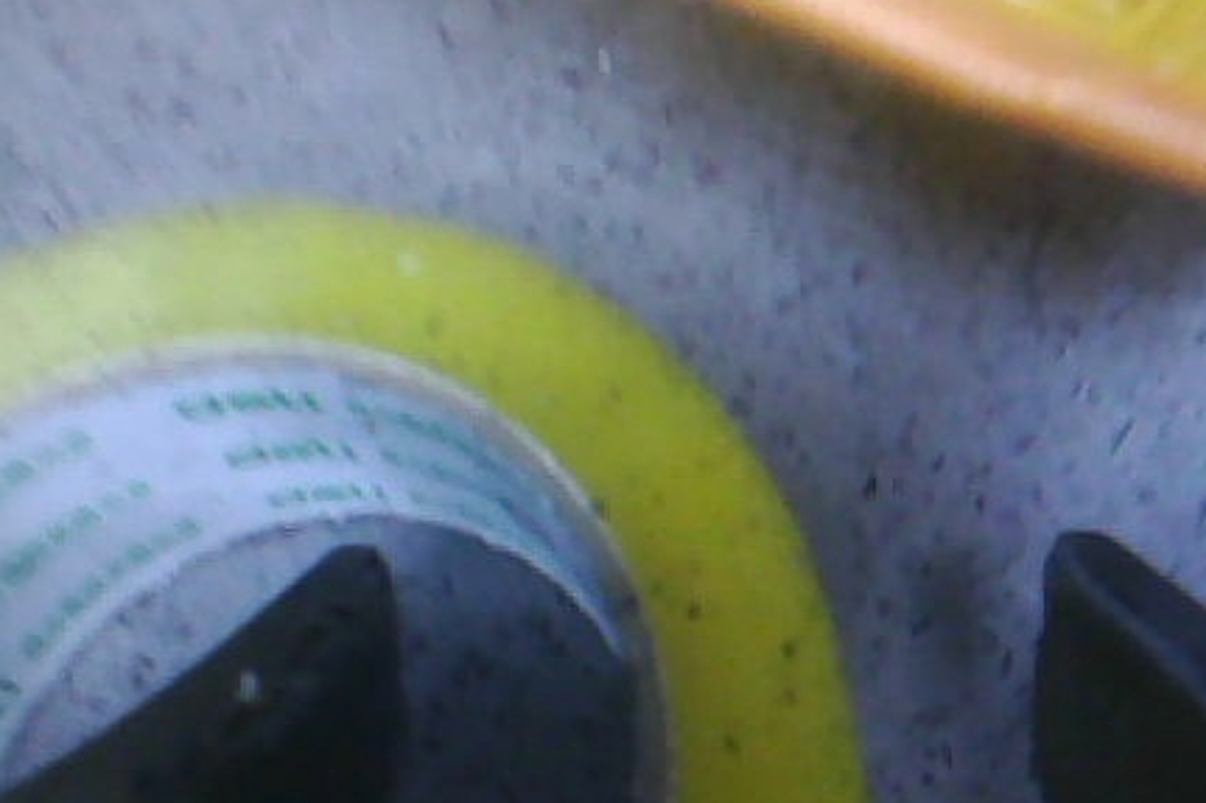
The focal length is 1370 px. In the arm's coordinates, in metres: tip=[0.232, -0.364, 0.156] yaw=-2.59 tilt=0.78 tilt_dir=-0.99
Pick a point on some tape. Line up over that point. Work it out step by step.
Tape: pixel (79, 423)
Going straight down, the gripper lands at: (708, 703)
Gap right in the image ≈ -0.061 m
Gap up in the image ≈ 0.027 m
Image right, in the arm's axes = (cos(yaw), sin(yaw)) = (cos(-2.59), sin(-2.59)) = (-0.852, -0.524)
Image up, in the arm's axes = (-sin(yaw), cos(yaw)) = (0.524, -0.852)
Move = gap right · image right + gap up · image up = -0.061 · (-0.852, -0.524) + 0.027 · (0.524, -0.852) = (0.066, 0.009) m
Goal = tip + move = (0.232, -0.364) + (0.066, 0.009) = (0.298, -0.355) m
Length of the move = √(0.066² + 0.009²) = 0.067 m
Lined up before the move (within 0.02 m)? 0.067 ≥ 0.02, so no
